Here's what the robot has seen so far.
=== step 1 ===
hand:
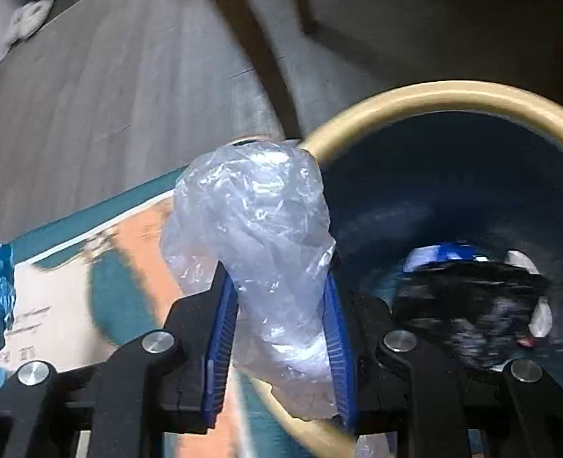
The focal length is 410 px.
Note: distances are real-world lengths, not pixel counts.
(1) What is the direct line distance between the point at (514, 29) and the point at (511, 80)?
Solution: ~12.0 centimetres
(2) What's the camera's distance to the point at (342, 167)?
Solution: ~29.8 centimetres
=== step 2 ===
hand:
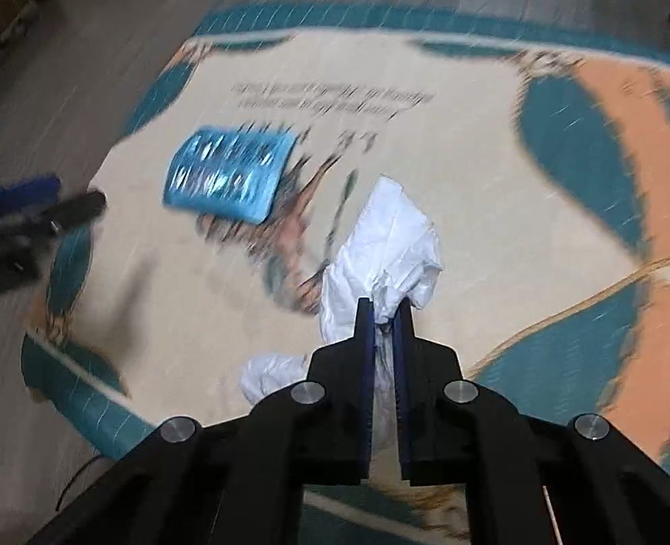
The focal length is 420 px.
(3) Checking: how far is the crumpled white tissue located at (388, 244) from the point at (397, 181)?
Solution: ~12.2 centimetres
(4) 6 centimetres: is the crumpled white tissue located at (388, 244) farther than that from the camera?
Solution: yes
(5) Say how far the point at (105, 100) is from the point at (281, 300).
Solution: ~87.2 centimetres
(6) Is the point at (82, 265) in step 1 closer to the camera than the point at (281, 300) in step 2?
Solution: no
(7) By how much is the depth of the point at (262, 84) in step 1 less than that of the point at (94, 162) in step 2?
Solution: 29.7 centimetres
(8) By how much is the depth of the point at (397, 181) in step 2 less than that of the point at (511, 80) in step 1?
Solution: 27.9 centimetres
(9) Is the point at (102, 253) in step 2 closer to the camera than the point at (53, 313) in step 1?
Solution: yes
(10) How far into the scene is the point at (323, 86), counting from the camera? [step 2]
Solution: ~29.2 centimetres
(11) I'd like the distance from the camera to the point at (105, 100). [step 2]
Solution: ~81.6 centimetres
